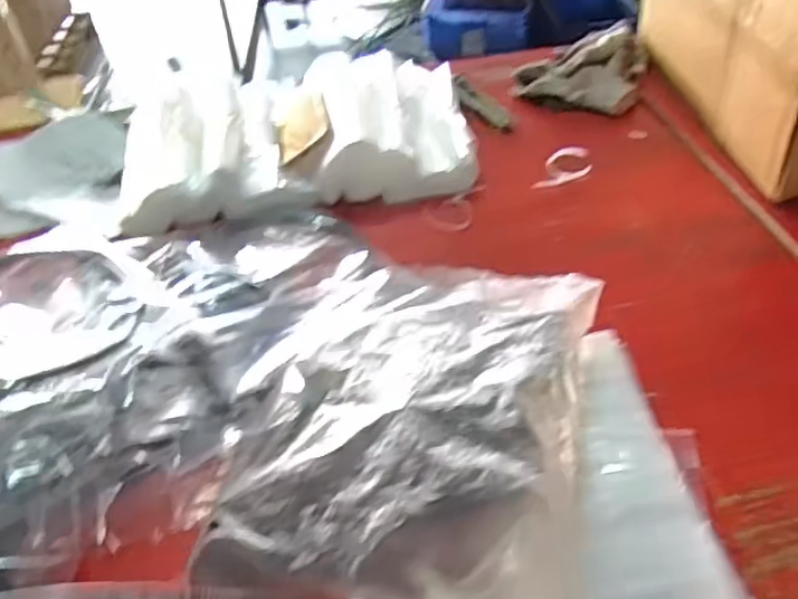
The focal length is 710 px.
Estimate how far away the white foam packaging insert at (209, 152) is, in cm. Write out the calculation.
Edges: (199, 68), (199, 222)
True size ~ 20.5 cm
Apparent size = 222 - 68 = 154 px
Distance = focal length * true size / apparent size = 710 * 20.5 / 154 = 94.5 cm
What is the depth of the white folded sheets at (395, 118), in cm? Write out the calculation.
Edges: (314, 173), (479, 173)
True size ~ 22.4 cm
Apparent size = 479 - 314 = 165 px
Distance = focal length * true size / apparent size = 710 * 22.4 / 165 = 96.4 cm
